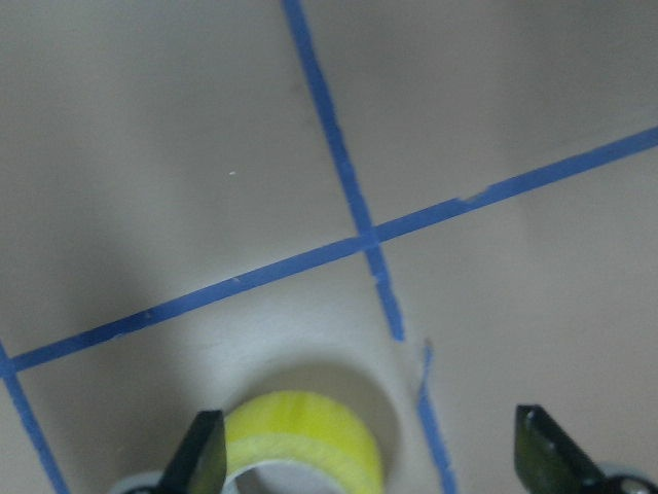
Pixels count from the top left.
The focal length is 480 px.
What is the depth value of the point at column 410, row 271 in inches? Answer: 10.7 inches
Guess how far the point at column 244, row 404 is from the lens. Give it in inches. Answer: 11.3 inches
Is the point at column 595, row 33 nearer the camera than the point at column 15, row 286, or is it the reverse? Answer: the point at column 595, row 33
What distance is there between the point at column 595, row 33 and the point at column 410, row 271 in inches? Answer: 6.1 inches
